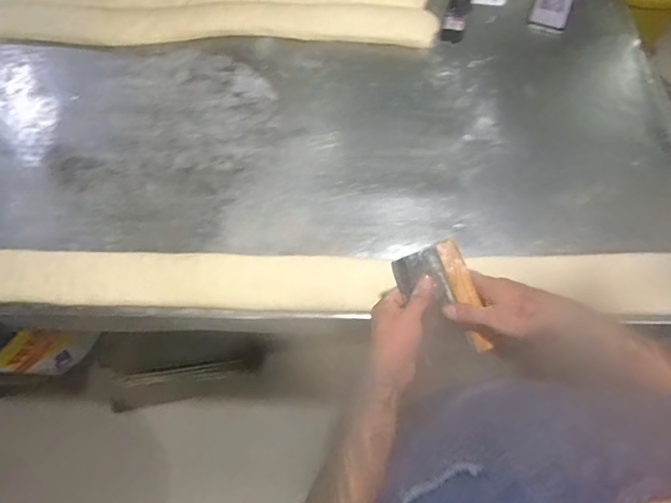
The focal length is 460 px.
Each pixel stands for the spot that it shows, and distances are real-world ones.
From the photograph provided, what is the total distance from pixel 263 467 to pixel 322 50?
117.8 cm

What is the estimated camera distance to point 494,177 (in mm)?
791

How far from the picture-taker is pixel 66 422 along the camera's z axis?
4.932 ft

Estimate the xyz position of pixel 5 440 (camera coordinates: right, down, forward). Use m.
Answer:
(-0.974, 0.545, 1.480)

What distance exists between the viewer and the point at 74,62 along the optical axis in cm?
96.0

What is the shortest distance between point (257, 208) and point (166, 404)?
947 millimetres

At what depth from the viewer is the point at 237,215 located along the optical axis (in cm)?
80.5

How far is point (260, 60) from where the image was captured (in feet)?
2.951

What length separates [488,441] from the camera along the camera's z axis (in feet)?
1.218

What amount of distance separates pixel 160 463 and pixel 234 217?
1.009 meters

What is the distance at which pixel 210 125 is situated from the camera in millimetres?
860

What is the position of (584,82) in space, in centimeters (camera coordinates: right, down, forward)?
(50.6, -34.4, 87.2)

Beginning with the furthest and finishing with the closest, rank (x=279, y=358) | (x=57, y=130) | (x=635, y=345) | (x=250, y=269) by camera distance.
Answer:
(x=279, y=358), (x=57, y=130), (x=250, y=269), (x=635, y=345)

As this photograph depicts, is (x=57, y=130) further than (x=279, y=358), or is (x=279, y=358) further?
(x=279, y=358)

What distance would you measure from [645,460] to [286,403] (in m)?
1.250

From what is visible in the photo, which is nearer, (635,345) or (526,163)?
(635,345)

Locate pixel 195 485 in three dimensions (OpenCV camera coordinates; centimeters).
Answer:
(-40.4, 66.7, 145.0)

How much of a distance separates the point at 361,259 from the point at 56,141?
2.035ft

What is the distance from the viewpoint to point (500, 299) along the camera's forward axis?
1.885 feet

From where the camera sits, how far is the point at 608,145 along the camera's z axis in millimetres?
786

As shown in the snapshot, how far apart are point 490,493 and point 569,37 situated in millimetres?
904

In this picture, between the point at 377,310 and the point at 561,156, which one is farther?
the point at 561,156

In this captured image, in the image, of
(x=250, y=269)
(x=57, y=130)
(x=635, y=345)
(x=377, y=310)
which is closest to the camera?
(x=635, y=345)
